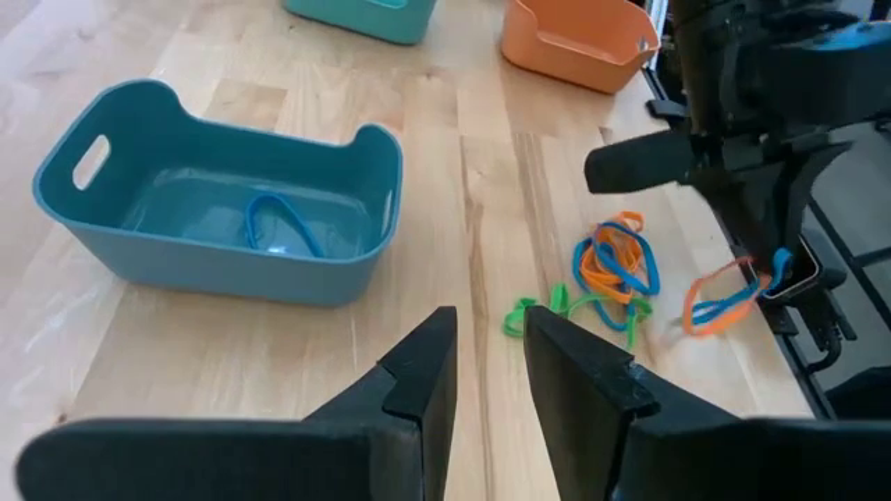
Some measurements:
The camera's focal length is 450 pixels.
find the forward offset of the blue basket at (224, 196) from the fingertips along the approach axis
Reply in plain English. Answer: It's 17.3 cm.
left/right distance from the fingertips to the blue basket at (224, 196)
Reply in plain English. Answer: About 14.8 cm left, I think.
